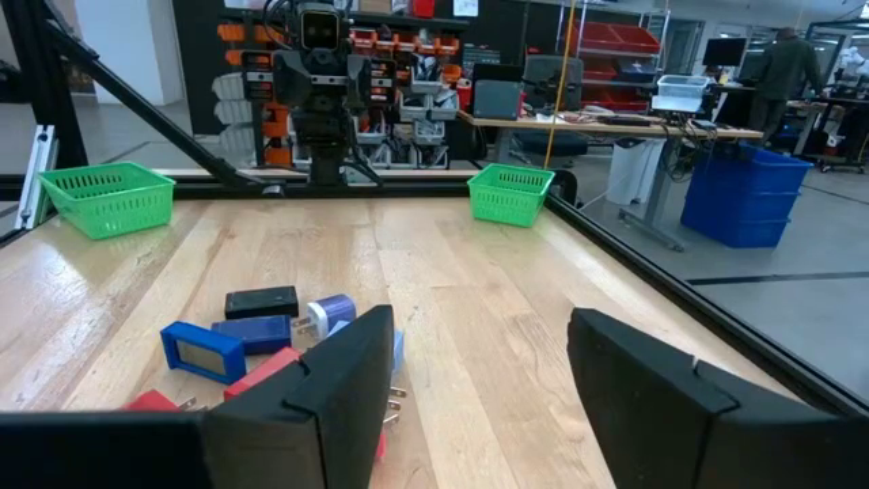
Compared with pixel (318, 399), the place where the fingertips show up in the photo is higher.
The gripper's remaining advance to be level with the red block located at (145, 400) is 0.119 m.
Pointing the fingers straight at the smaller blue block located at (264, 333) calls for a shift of 0.149 m to the left and 0.131 m down.
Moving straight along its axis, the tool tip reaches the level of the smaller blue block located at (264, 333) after 0.207 m.
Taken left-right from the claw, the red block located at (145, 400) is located 0.188 m to the left.
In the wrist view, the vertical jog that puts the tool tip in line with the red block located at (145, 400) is 0.124 m down.
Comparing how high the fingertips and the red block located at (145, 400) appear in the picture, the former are higher.
